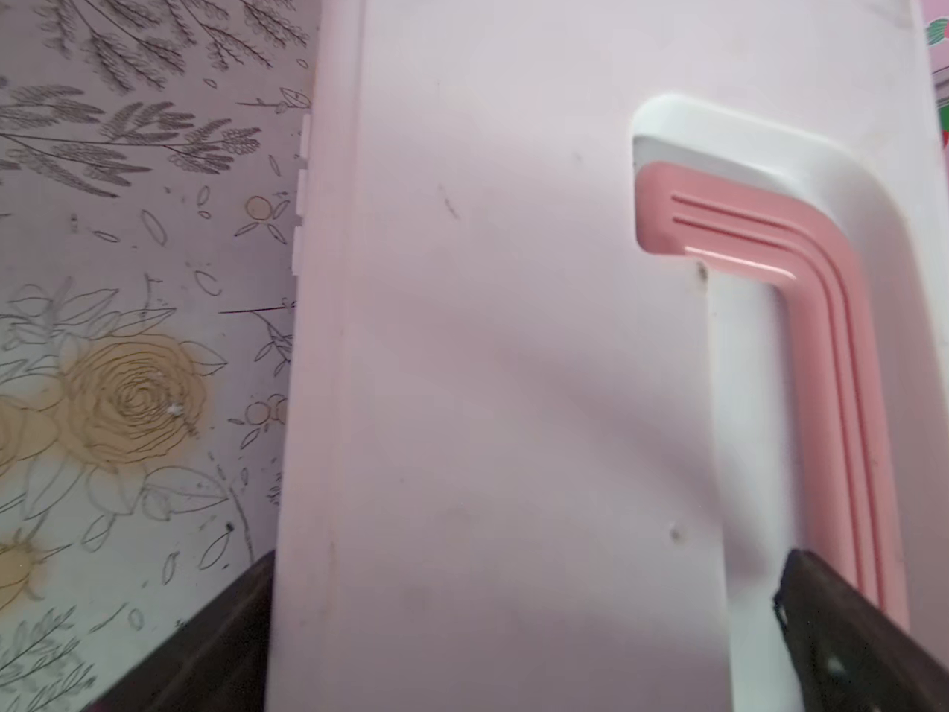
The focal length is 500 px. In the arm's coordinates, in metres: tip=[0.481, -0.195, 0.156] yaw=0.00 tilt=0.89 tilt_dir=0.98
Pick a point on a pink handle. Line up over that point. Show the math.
Pink handle: pixel (756, 234)
Where the gripper would land: (540, 581)
Offset right in the image ≈ 0.033 m
Offset up in the image ≈ 0.062 m
Image right, in the arm's axes = (cos(yaw), sin(yaw)) = (cos(0.00), sin(0.00)) = (1.000, 0.000)
Image up, in the arm's axes = (-sin(yaw), cos(yaw)) = (0.000, 1.000)
Move = offset right · image right + offset up · image up = 0.033 · (1.000, 0.000) + 0.062 · (0.000, 1.000) = (0.033, 0.062) m
Goal = tip + move = (0.481, -0.195) + (0.033, 0.062) = (0.514, -0.133) m
Distance to move = √(0.033² + 0.062²) = 0.070 m
Lined up before moving (within 0.02 m)? 0.070 ≥ 0.02, so no
